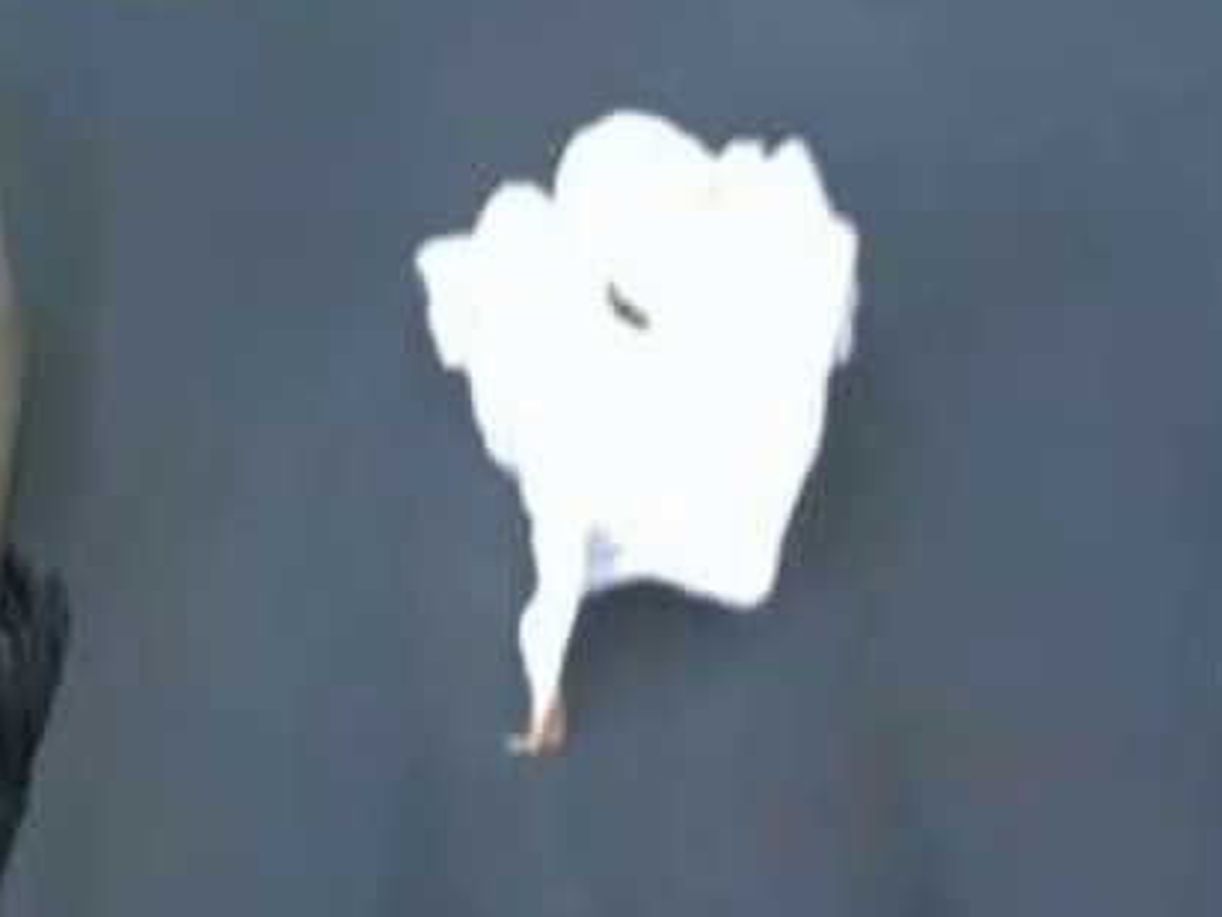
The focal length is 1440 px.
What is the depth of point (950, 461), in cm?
20.3
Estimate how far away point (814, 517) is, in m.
0.198
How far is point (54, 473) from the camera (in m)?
0.199
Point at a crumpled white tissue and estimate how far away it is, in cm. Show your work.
Pixel: (651, 360)
Edge pixels: (485, 451), (836, 377)
Size in the image = √((836 - 485)² + (451 - 377)²) = 359 px
Actual size ≈ 4.7 cm
Distance = focal length × actual size / size in the image = 1440 × 4.7 / 359 = 18.9 cm
